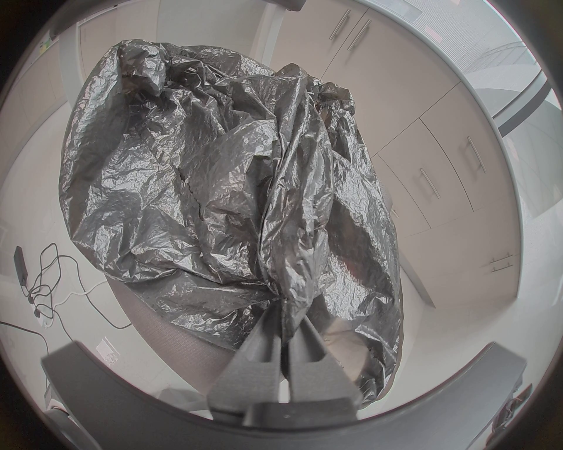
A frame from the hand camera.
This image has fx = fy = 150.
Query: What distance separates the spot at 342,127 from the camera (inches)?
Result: Roughly 7.2 in.
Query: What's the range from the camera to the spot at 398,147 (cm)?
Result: Around 45.5 cm.
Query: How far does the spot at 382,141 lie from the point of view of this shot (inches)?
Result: Approximately 19.1 in.
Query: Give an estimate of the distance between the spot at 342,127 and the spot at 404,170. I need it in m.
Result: About 0.527 m apart.
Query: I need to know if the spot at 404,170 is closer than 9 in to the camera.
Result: no
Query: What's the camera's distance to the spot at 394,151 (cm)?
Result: The depth is 47.9 cm.
